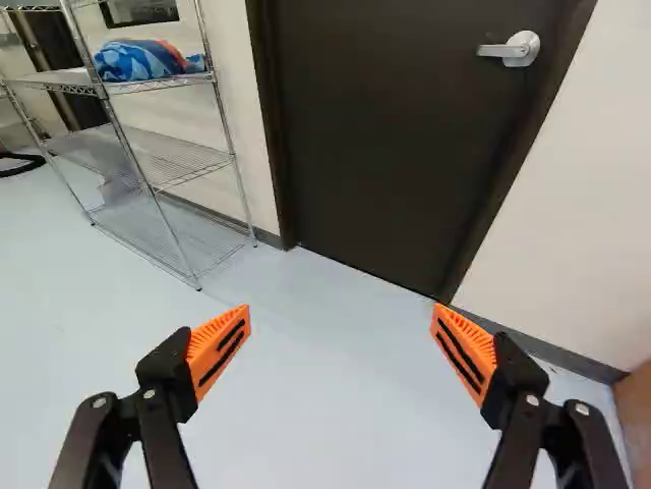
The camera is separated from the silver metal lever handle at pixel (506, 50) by 60.7 cm.
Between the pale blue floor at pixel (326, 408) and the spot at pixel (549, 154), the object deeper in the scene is the pale blue floor at pixel (326, 408).
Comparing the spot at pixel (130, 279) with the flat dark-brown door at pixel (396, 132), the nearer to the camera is the flat dark-brown door at pixel (396, 132).
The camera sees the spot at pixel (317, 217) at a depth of 130.0 cm.
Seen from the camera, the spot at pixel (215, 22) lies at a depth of 90.9 cm.
